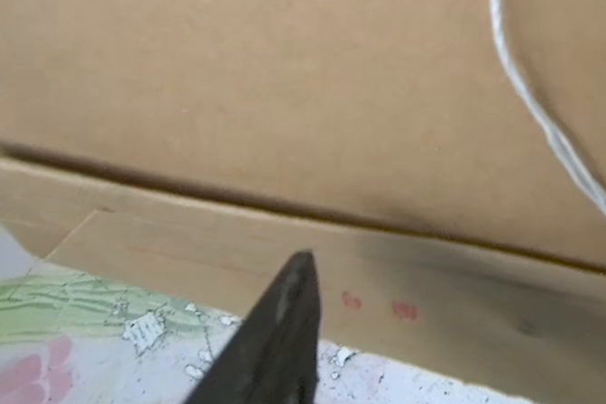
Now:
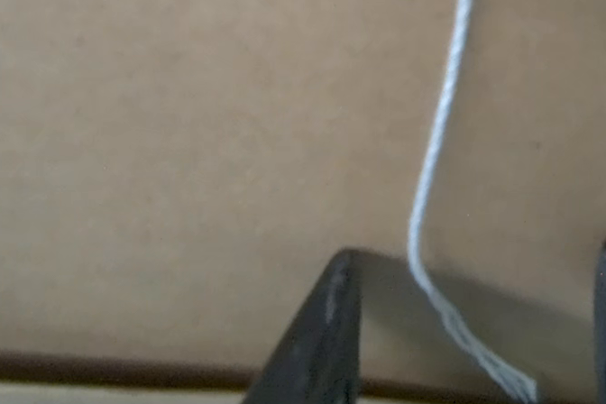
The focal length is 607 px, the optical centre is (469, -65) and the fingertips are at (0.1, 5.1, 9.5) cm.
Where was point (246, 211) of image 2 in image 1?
[370, 18]
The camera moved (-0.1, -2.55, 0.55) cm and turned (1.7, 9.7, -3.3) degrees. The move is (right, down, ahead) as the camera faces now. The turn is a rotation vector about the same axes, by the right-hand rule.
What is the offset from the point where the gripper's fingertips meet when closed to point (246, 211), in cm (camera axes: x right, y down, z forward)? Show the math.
Same point in image 1: (370, 18)
Lens distortion: small
Without the rotation = (370, 18) rotated by (-1.7, -9.7, 3.3) degrees = (254, 31)
Parallax in y = 31 - 211 = -180 px
Pixels from centre = 31 - (-65) = 96 px
Depth = (focal length * move down - pixels from centre * move ahead) / parallax = (607 * (-2.55) - 96 * 0.55) / (-180) = (-1547.85 - 52.8) / (-180) = -1600.65 / (-180) = 8.9 cm
Right of the camera ~ -3.3 cm
Down from the camera ~ 3.8 cm
From the fingertips = (right, down, depth) - fingertips = (-3.3, 3.8, 8.9) - (0.1, 5.1, 9.5) = (-3.4, -1.3, -0.6) cm
If I closed now, would that point be between the fingertips? maybe
